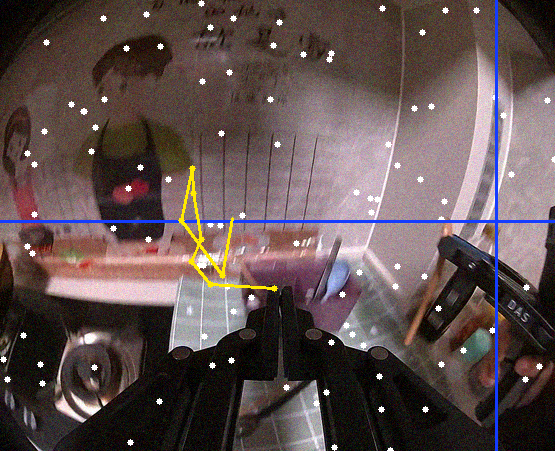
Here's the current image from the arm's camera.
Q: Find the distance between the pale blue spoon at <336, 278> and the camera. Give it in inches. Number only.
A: 14.2
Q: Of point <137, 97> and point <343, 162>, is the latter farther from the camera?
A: yes
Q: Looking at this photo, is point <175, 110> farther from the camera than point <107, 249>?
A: no
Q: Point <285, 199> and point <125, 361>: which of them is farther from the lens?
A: point <285, 199>
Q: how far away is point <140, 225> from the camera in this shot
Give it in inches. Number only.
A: 14.3
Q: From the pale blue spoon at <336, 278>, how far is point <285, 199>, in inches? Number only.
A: 6.9
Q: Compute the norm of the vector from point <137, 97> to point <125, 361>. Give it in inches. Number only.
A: 17.4
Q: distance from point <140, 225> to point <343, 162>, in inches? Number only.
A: 16.7
